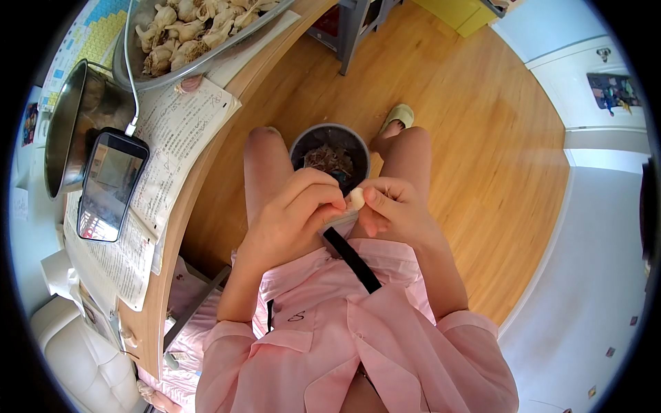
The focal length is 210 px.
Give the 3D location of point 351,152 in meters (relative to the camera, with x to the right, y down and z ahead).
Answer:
(0.069, -0.224, 0.794)

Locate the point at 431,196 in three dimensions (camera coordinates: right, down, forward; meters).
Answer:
(0.508, -0.070, 1.020)

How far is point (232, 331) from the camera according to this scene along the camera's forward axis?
27.3 centimetres

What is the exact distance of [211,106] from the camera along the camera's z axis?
18.9cm

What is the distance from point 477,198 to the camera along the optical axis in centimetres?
101.1

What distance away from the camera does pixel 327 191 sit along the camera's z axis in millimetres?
187

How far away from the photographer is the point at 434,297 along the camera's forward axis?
0.323 meters

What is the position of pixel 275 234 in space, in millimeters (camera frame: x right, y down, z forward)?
(-52, 21, 183)

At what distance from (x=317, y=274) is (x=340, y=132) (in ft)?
1.555

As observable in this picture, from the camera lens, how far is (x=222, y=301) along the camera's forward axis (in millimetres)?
294

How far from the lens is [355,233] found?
1.666 ft

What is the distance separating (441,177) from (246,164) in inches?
37.21

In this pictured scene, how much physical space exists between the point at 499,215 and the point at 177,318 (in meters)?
1.681

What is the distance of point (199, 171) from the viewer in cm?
21.1

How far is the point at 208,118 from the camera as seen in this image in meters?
0.188
